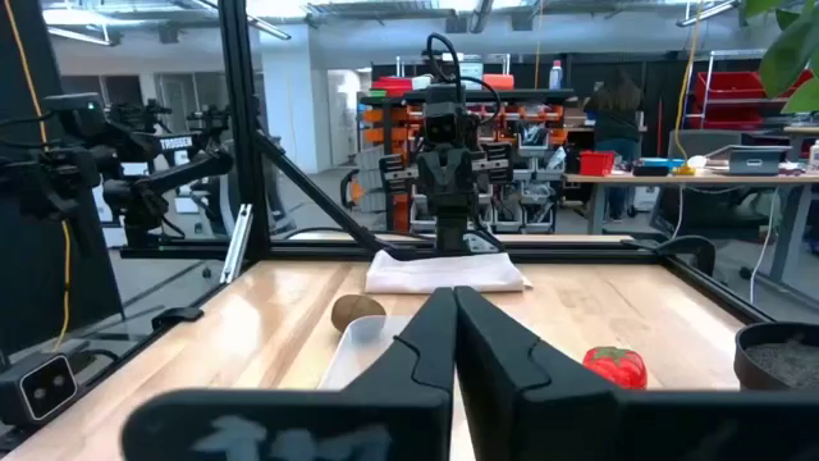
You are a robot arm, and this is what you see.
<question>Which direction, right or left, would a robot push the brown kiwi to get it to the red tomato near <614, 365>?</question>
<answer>right</answer>
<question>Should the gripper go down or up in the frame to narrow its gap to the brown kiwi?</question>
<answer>down</answer>
